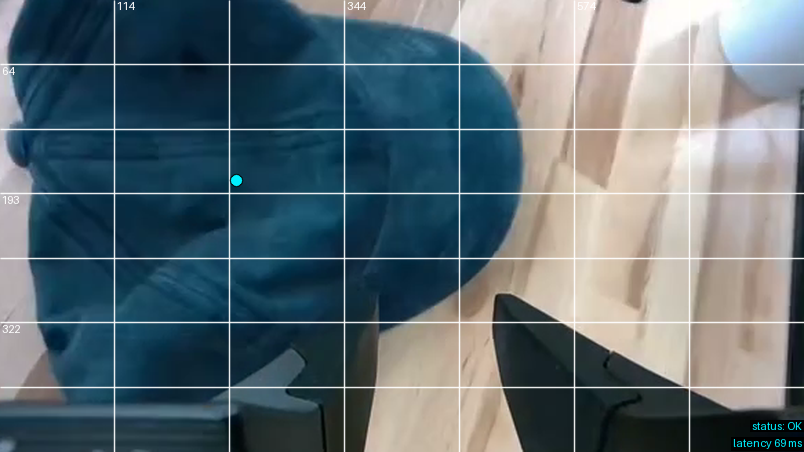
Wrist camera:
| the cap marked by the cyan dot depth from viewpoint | 6.1 in |
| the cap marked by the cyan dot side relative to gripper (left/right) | left |
